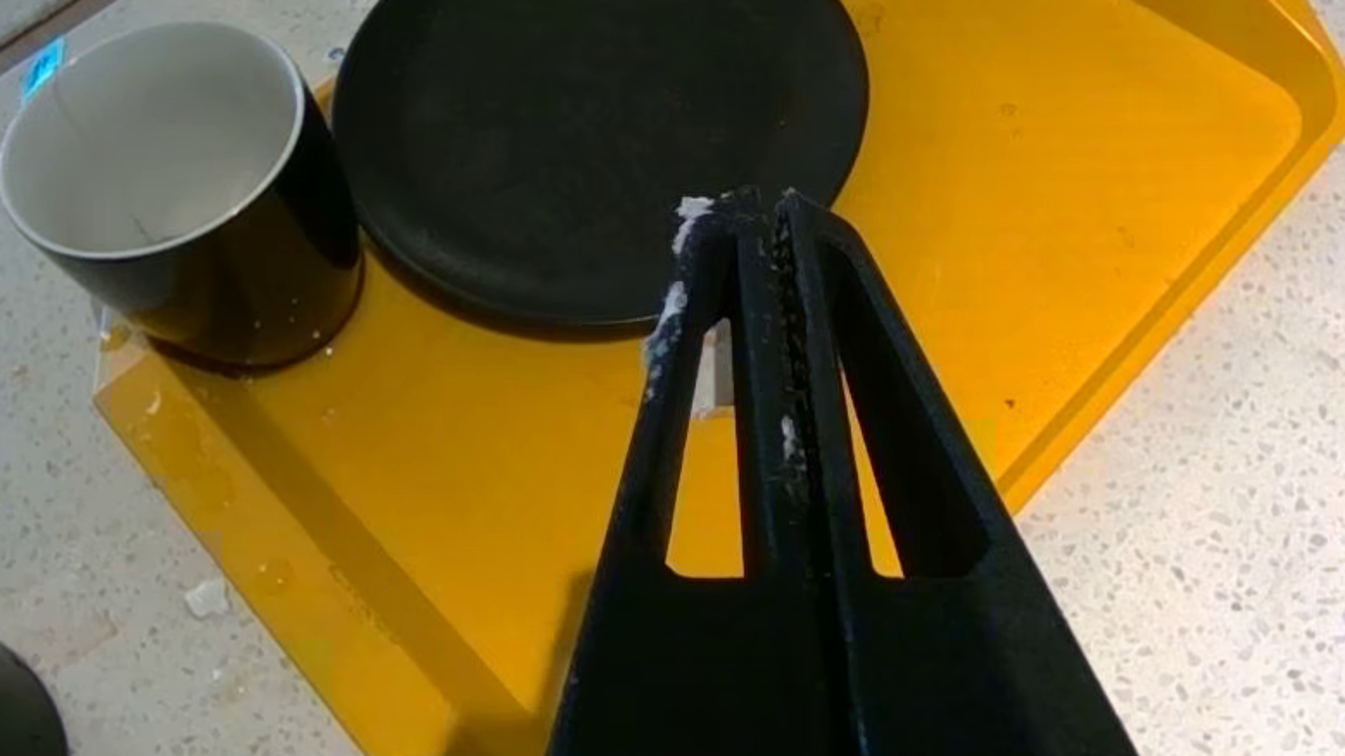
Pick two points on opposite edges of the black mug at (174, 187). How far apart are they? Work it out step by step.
Physical span ≈ 11.4 cm
Edges: (109, 42), (256, 369)
Span in the image = √((256 - 109)² + (369 - 42)²) = 359 px
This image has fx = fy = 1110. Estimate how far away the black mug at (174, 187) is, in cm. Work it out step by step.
Distance from the camera = focal length × physical span / span in the image = 1110 × 11.4 / 359 = 35.2 cm
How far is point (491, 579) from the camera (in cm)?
34.9
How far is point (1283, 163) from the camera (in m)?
0.409
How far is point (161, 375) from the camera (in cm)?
36.2
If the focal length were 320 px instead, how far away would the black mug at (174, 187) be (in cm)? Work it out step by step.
Distance from the camera = focal length × physical span / span in the image = 320 × 11.4 / 359 = 10.2 cm
